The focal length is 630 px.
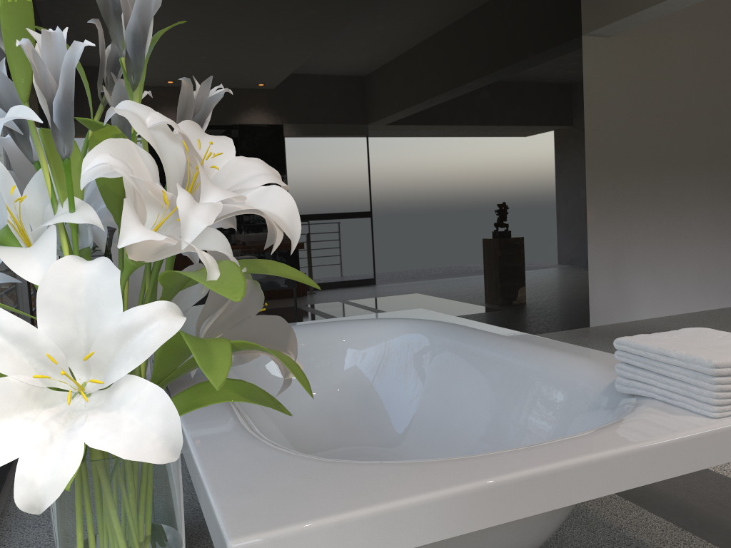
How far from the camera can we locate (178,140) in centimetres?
69

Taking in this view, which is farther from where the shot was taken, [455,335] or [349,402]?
[349,402]

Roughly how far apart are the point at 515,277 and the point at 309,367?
2498 millimetres

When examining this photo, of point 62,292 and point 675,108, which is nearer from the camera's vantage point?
point 62,292

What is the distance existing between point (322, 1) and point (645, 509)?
3.51 meters

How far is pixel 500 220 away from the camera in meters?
4.77

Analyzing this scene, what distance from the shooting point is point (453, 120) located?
4.57 metres

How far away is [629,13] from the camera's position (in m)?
4.51

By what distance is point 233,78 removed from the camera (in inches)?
156

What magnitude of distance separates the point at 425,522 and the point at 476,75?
160 inches

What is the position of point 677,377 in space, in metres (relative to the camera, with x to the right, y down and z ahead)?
(0.71, 0.25, 1.44)

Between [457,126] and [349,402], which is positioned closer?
[349,402]

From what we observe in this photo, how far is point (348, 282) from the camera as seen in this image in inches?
171

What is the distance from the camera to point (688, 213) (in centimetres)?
549

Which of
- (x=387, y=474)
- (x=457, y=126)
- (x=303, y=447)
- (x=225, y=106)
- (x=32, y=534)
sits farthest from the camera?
(x=457, y=126)

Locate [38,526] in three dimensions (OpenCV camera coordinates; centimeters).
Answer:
(-110, 87, 213)

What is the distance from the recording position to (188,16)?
385 centimetres

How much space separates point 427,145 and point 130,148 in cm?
401

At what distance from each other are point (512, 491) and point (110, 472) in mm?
730

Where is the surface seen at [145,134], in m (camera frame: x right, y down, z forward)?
(-0.22, -0.13, 0.63)

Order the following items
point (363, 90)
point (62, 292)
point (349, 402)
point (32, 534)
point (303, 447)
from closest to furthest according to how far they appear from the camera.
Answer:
point (62, 292), point (32, 534), point (303, 447), point (349, 402), point (363, 90)

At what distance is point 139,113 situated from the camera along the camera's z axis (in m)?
0.64

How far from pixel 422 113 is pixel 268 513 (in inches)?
150
